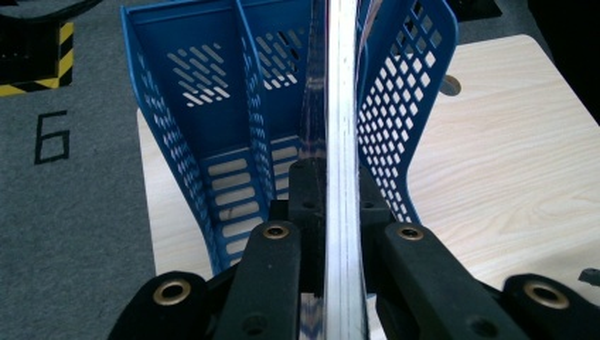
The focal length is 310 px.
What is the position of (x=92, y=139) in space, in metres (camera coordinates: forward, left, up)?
(1.127, 0.766, 0.113)

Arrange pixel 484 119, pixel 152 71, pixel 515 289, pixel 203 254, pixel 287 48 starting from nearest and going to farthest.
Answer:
pixel 515 289 < pixel 152 71 < pixel 287 48 < pixel 203 254 < pixel 484 119

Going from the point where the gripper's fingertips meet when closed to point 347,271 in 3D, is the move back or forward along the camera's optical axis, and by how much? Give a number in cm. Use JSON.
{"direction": "back", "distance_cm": 4.6}

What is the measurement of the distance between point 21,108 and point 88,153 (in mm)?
332

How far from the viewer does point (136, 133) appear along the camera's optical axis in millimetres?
1150

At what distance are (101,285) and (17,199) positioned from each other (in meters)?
0.427

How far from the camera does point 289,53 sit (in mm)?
327

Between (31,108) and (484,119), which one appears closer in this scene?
(484,119)

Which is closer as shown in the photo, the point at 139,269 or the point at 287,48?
the point at 287,48

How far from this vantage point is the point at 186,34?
265 mm

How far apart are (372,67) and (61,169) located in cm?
117.0

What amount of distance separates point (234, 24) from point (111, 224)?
993 millimetres

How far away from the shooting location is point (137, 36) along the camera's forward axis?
0.812ft

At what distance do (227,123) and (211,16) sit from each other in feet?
0.561

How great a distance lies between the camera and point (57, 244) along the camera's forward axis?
0.985 meters

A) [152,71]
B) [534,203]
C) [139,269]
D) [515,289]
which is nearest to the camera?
[515,289]

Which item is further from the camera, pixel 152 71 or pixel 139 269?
pixel 139 269

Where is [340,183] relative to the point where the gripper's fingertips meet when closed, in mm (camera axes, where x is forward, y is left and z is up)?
(-39, 0, 4)

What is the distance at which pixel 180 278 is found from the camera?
2.48 inches

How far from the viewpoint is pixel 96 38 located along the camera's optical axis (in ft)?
4.259

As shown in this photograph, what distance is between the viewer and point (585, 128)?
0.569 m

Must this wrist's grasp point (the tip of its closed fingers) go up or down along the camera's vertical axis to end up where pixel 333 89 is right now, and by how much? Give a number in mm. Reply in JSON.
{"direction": "up", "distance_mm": 28}

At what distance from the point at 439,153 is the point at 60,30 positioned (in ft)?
5.184

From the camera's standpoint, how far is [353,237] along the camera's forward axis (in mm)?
70

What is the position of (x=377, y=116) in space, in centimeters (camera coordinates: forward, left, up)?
(41.3, -10.4, 7.2)

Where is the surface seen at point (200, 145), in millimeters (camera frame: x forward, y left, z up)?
(437, 142, 35)

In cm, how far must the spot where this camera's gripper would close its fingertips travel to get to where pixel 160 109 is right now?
21.0
